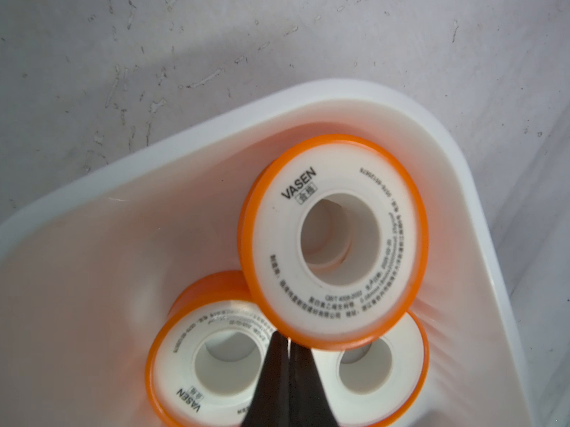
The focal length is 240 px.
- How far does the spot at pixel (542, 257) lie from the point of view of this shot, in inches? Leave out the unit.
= 6.5
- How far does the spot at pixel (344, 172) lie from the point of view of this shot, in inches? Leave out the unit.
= 3.3
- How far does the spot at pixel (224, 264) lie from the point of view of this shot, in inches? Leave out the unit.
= 5.3
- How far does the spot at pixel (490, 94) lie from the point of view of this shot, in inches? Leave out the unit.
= 5.8
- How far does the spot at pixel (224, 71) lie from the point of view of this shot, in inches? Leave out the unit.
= 5.0
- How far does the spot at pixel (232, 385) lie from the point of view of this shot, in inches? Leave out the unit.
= 4.9
